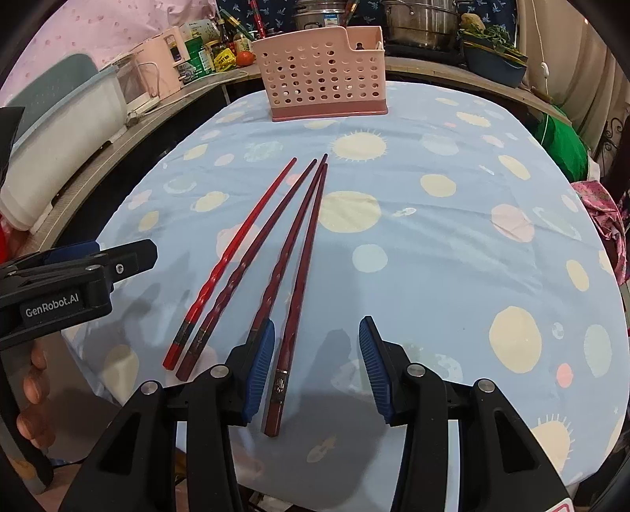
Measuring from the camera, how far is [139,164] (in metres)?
0.47

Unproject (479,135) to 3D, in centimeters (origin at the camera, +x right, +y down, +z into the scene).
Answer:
(23.0, -18.3, 25.3)

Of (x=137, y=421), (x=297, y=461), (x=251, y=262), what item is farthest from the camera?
(x=251, y=262)

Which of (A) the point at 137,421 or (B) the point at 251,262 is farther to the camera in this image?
(B) the point at 251,262

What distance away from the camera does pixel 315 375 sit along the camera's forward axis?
128 millimetres

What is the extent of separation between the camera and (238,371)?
0.08 m

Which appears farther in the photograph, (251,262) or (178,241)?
(178,241)

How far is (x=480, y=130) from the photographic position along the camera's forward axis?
0.860 ft

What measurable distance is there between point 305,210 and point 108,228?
0.31 metres

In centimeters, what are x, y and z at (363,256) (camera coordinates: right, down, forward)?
(3.3, -0.5, 17.0)

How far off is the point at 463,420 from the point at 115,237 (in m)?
0.38

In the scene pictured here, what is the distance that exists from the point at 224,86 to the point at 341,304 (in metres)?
0.78

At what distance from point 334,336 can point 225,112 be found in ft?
1.76

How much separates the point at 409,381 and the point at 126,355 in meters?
0.21

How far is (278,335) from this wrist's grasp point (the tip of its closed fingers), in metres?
0.03

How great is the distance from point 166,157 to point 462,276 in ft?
1.54

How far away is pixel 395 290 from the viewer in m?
0.15

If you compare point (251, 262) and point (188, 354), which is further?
point (251, 262)

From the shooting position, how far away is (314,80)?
0.28m

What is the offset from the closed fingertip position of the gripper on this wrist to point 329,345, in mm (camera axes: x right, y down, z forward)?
(6, 11, 8)

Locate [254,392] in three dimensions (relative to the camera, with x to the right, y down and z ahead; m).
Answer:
(-0.022, 0.045, 0.076)

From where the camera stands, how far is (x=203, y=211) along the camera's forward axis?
23.0 cm

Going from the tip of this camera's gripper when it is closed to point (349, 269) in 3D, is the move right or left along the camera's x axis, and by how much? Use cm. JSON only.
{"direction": "right", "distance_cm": 2.1}

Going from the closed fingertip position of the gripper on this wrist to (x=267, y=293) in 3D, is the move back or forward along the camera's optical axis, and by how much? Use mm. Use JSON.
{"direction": "forward", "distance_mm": 32}

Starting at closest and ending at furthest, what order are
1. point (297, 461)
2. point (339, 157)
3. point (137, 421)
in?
point (137, 421), point (297, 461), point (339, 157)

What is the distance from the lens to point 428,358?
0.12 metres

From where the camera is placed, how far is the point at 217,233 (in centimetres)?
20.7
